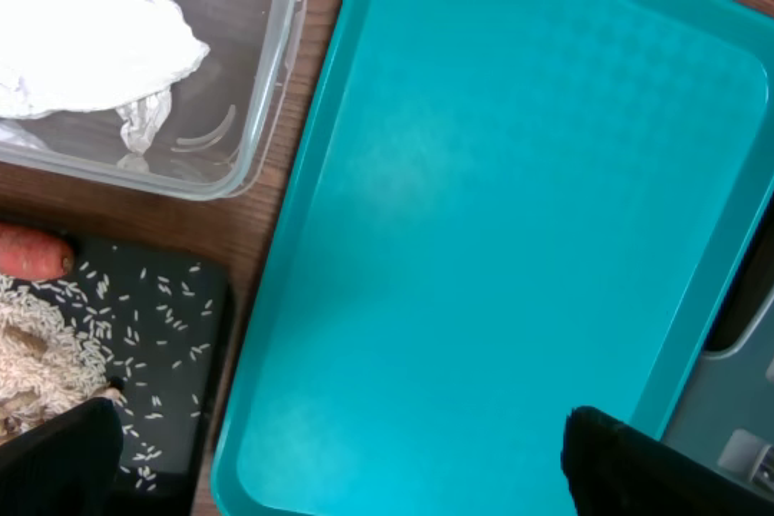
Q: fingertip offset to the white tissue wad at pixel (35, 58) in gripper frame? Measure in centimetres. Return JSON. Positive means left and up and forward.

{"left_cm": 14.7, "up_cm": 6.2, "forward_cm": 16.8}

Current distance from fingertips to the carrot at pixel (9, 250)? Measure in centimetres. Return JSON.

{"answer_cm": 23.4}

